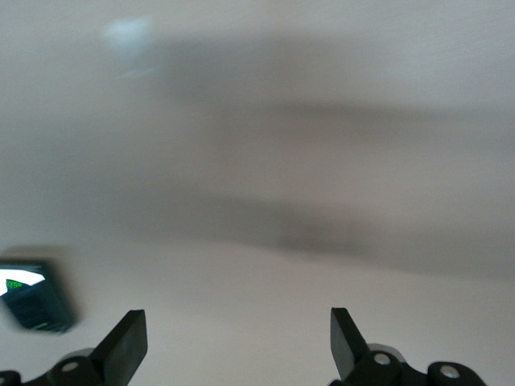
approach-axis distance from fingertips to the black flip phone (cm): 13.4
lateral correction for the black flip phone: left
